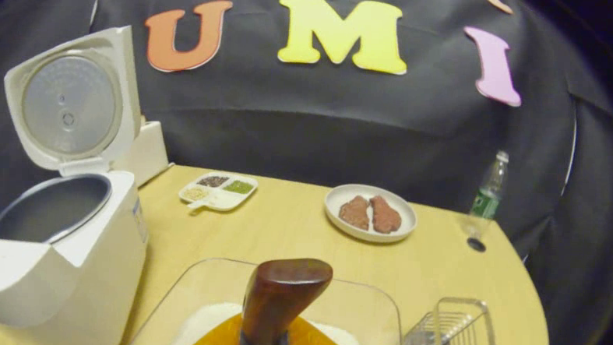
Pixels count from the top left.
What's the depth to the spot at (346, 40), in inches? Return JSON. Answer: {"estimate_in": 24.1}
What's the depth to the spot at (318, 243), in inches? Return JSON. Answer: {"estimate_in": 15.6}
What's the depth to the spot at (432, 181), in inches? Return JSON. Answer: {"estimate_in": 26.3}
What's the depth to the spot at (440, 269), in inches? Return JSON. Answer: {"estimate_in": 13.8}
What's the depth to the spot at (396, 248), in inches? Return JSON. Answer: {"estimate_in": 15.8}
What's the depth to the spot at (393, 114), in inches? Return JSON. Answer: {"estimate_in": 25.2}
